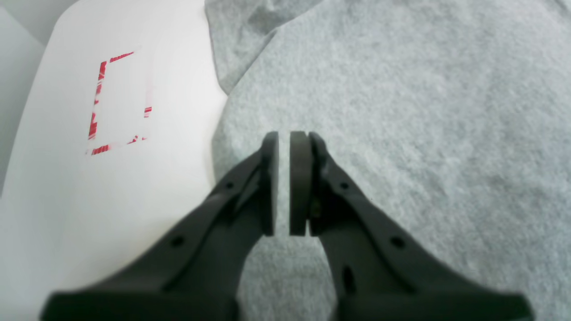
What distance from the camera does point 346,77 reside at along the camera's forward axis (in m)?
0.20

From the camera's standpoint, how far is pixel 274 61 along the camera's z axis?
0.23 metres

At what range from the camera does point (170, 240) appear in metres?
0.06

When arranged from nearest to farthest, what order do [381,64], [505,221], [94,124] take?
1. [505,221]
2. [381,64]
3. [94,124]

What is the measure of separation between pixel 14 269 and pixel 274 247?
0.846 feet

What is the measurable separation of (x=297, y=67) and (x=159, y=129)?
0.15 meters

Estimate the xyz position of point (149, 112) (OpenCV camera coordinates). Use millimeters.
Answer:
(-148, -54, 254)

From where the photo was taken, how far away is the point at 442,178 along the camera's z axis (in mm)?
152

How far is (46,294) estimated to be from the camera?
0.20 metres

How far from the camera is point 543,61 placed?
0.16 meters

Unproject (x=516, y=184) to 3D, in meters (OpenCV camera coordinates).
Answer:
(0.133, 0.012, 0.140)

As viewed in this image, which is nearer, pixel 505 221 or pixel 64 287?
pixel 505 221

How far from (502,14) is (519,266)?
0.19 m

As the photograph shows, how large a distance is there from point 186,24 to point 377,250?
1.134ft

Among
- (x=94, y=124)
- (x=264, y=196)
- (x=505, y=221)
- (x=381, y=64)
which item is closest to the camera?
(x=264, y=196)

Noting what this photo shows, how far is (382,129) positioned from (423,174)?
0.04m

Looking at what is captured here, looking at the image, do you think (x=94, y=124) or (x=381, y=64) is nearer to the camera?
(x=381, y=64)

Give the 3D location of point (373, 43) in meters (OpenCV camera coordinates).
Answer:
(0.071, -0.102, 0.206)

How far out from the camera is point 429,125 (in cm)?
16.7

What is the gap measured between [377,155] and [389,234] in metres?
0.11

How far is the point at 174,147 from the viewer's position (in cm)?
22.5

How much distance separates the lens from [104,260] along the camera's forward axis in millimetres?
197

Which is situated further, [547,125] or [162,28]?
[162,28]
